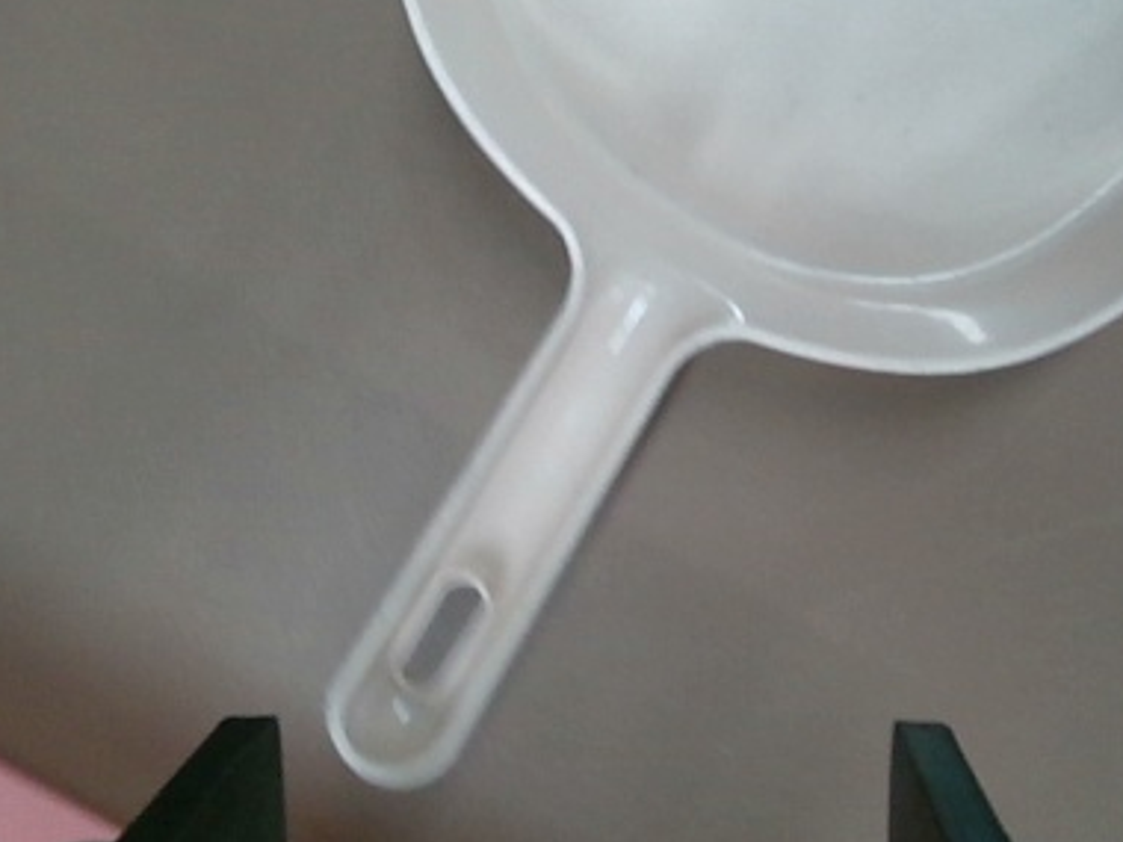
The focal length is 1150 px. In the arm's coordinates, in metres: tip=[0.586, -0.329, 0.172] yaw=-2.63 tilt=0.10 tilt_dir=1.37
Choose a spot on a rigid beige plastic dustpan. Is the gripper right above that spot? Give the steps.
Rigid beige plastic dustpan: pixel (879, 54)
Going straight down, the gripper lands at: (660, 479)
Offset right in the image ≈ 0.061 m
Offset up in the image ≈ 0.119 m
Image right, in the arm's axes = (cos(yaw), sin(yaw)) = (cos(-2.63), sin(-2.63)) = (-0.872, -0.490)
Image up, in the arm's axes = (-sin(yaw), cos(yaw)) = (0.490, -0.872)
Move = offset right * image right + offset up * image up = 0.061 * (-0.872, -0.490) + 0.119 * (0.490, -0.872) = (0.005, -0.134) m
Goal = tip + move = (0.586, -0.329) + (0.005, -0.134) = (0.591, -0.463) m
Distance to move = sqrt(0.005^2 + (-0.134)^2) = 0.134 m
Lined up (within 0.02 m)? 0.134 >= 0.02, so no
